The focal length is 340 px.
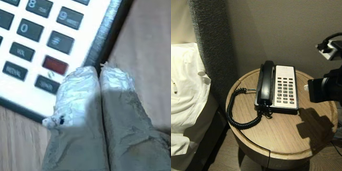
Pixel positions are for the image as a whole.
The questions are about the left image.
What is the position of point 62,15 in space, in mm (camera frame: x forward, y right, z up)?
(206, -14, 42)

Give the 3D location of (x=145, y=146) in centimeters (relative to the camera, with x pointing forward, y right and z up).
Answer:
(8.7, 1.5, -1.6)

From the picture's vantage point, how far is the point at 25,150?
224mm

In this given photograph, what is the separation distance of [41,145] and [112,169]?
0.146 metres

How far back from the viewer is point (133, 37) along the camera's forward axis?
0.775 feet

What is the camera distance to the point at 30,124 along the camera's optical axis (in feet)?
0.740

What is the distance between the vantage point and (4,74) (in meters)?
0.213

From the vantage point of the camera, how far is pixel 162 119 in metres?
0.229

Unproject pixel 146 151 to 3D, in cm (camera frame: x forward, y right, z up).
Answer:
(8.5, 1.5, -1.6)

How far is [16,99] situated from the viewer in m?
0.212

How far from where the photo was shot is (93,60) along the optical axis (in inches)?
8.05

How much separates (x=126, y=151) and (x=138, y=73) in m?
0.154

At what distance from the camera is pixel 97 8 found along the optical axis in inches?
8.05

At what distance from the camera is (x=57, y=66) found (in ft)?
0.681
